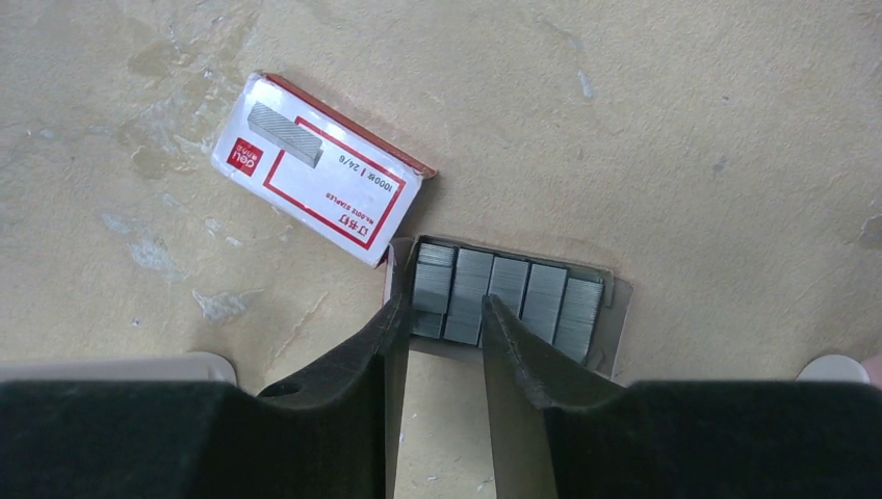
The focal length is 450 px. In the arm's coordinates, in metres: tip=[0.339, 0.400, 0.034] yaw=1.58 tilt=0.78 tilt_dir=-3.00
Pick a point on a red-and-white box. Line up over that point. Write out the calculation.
Red-and-white box: at (295, 151)
Going straight down, the gripper lands at: (448, 297)
Error right in the image ≈ -0.050 m
Error up in the image ≈ 0.049 m
Image right, in the arm's axes = (cos(yaw), sin(yaw)) = (cos(1.58), sin(1.58)) = (-0.009, 1.000)
Image up, in the arm's axes = (-sin(yaw), cos(yaw)) = (-1.000, -0.009)
Move = error right × image right + error up × image up = -0.050 × (-0.009, 1.000) + 0.049 × (-1.000, -0.009) = (-0.049, -0.050) m
Target = tip + move = (0.339, 0.400) + (-0.049, -0.050) = (0.290, 0.350) m
Distance to move = √((-0.049)² + (-0.050)²) = 0.070 m
Lined up already (within 0.02 m)? 0.070 ≥ 0.02, so no
